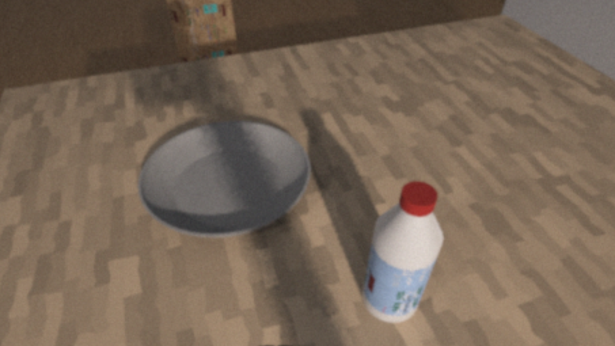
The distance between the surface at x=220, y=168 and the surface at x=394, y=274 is 337 millimeters.
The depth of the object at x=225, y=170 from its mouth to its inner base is 29 millimeters.
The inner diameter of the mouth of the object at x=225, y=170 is 232 millimeters.
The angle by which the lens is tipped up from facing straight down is 48 degrees.
